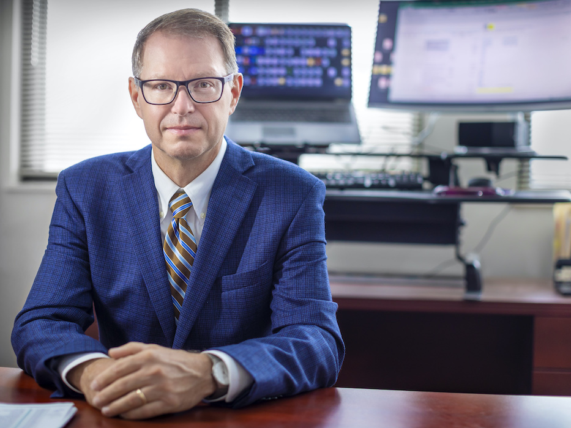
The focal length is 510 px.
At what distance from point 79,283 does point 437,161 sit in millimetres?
1248

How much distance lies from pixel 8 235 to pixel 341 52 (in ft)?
5.75

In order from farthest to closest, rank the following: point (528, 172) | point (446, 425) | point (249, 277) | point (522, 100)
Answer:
point (528, 172), point (522, 100), point (249, 277), point (446, 425)

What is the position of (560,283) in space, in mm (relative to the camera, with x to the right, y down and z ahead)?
(937, 236, 1719)

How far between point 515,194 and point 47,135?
2075 mm

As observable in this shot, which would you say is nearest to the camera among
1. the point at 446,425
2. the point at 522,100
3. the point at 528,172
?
the point at 446,425

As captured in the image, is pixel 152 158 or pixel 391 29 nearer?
pixel 152 158

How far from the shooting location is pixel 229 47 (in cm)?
109

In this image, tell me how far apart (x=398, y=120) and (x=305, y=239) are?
1360 millimetres

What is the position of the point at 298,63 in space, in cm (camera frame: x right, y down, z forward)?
(5, -55, 184)

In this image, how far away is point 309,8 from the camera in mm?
2223

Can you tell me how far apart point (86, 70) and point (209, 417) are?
7.02 ft

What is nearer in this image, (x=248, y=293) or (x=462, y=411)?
(x=462, y=411)

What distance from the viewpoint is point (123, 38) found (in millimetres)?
2368

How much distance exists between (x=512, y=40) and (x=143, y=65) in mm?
1237

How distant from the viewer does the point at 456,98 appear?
1.74 m

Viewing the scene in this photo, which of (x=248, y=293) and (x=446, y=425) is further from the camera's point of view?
(x=248, y=293)

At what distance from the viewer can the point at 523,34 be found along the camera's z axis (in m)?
1.65

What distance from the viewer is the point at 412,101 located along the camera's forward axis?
69.8 inches

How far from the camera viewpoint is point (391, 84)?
1.79 m

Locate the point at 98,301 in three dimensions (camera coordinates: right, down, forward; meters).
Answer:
(-0.39, 0.18, 1.06)

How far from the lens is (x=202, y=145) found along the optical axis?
3.41ft

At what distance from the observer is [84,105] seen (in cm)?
240
